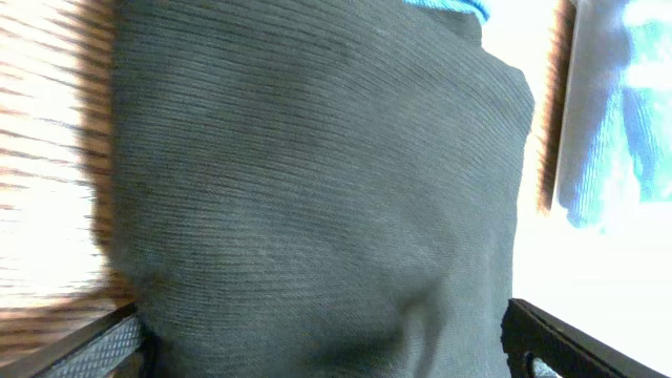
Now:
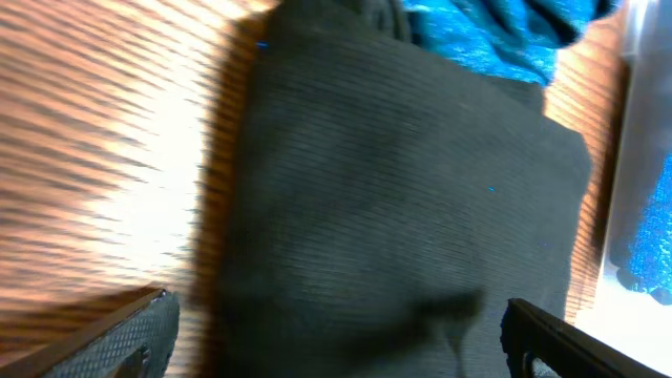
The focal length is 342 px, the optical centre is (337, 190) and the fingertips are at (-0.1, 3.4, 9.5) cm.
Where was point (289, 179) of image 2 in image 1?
[174, 131]
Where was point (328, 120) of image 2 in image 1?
[214, 55]
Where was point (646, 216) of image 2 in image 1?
[591, 157]
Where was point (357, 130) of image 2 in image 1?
[252, 66]
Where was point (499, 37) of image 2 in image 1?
out of view
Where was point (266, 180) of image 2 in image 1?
[146, 134]
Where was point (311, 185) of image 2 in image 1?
[201, 136]
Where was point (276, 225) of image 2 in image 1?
[163, 187]
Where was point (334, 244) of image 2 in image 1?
[235, 203]
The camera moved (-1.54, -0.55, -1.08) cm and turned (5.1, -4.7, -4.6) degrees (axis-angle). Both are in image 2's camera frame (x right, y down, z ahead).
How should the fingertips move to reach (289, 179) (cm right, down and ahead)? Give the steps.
Same point in image 1: (174, 131)
Lens distortion: small
With the camera's turn undone = (174, 131) rotated by (-5.1, 4.7, 4.6) degrees = (213, 152)
Parallax in x = 213 − 289 = -76 px
Pixels from centre = 213 − 337 = -124 px
Depth = (focal length × move right − pixels from centre × move ahead) / parallax = (342 × (-1.54) − (-124) × (-1.08)) / (-76) = (-526.68 − 133.92) / (-76) = -660.6 / (-76) = 8.7 cm
Right of the camera = (x − centre x) × depth / focal length = (289 − 337) × 8.7 / 342 = -1.2 cm
Down from the camera = (y − centre y) × depth / focal length = (179 − 190) × 8.7 / 342 = -0.3 cm
Offset = (right, down, depth) − fingertips = (-1.2, -0.3, 8.7) − (-0.1, 3.4, 9.5) = (-1.1, -3.7, -0.8) cm
Between the fingers? no
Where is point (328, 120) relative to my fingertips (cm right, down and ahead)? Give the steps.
Same point in image 1: (214, 55)
Lens distortion: small
With the camera's turn undone = (214, 55) rotated by (-5.1, 4.7, 4.6) degrees = (257, 84)
Parallax in x = 257 − 328 = -71 px
Pixels from centre = 257 − 337 = -80 px
Depth = (focal length × move right − pixels from centre × move ahead) / parallax = (342 × (-1.54) − (-80) × (-1.08)) / (-71) = (-526.68 − 86.4) / (-71) = -613.08 / (-71) = 8.6 cm
Right of the camera = (x − centre x) × depth / focal length = (328 − 337) × 8.6 / 342 = -0.2 cm
Down from the camera = (y − centre y) × depth / focal length = (120 − 190) × 8.6 / 342 = -1.8 cm
Offset = (right, down, depth) − fingertips = (-0.2, -1.8, 8.6) − (-0.1, 3.4, 9.5) = (-0.1, -5.2, -0.9) cm
Between the fingers? no
